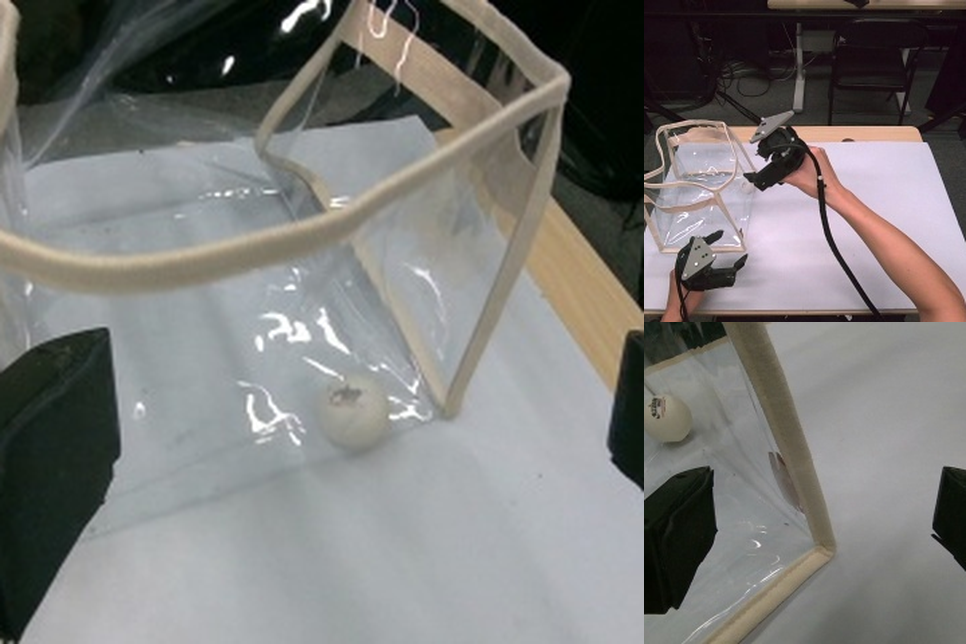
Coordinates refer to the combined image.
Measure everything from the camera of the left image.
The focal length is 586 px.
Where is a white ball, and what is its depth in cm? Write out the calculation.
Pixel: (353, 412)
Edge pixels: (339, 382), (372, 447)
Apparent size = √((372 − 339)² + (447 − 382)²) = 73 px
True size ≈ 4.1 cm
Depth = focal length × true size ÷ apparent size = 586 × 4.1 ÷ 73 = 32.9 cm
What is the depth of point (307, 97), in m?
0.369
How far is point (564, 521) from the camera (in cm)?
33.4
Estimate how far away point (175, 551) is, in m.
0.288
